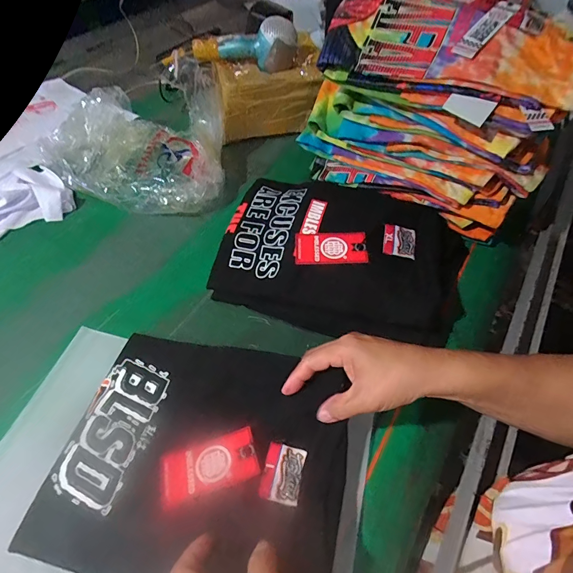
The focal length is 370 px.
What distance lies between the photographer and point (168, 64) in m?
0.693

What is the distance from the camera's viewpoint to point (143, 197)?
23.60 inches

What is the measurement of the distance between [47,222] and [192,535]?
1.735 ft

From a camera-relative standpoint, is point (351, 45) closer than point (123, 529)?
No

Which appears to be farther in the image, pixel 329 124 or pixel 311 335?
pixel 329 124

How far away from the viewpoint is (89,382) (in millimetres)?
431

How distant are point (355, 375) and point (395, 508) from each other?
0.154m

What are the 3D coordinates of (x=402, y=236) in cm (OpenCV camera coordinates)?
(14.9, -6.4, 46.9)

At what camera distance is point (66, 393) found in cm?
42.2

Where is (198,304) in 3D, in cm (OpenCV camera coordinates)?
(-11.8, 2.4, 49.2)

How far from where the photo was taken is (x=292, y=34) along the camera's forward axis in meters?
0.661

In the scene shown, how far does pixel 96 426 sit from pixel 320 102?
1.684 feet

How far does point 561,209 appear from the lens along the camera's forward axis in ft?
2.312

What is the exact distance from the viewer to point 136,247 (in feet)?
1.839

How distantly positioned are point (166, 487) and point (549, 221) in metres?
0.818

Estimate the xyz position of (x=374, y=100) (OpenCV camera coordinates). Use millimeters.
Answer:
(114, -242, 476)

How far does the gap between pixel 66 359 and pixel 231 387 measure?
0.689 ft

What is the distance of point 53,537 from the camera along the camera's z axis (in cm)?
32.9

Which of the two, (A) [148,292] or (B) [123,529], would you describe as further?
(A) [148,292]

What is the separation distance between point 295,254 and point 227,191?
0.759 ft

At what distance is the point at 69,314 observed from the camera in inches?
20.97

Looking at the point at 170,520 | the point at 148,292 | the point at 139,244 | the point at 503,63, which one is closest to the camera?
the point at 170,520

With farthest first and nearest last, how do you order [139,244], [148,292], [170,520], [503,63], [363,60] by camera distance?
[139,244], [148,292], [363,60], [503,63], [170,520]
